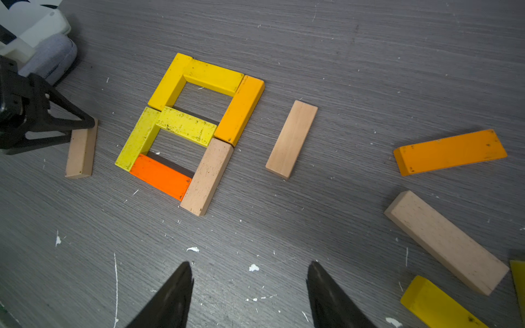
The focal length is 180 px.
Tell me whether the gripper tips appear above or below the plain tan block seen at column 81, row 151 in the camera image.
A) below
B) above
A
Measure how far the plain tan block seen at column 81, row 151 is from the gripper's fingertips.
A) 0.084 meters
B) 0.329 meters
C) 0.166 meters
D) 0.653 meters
B
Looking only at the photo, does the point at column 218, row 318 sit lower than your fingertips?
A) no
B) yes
B
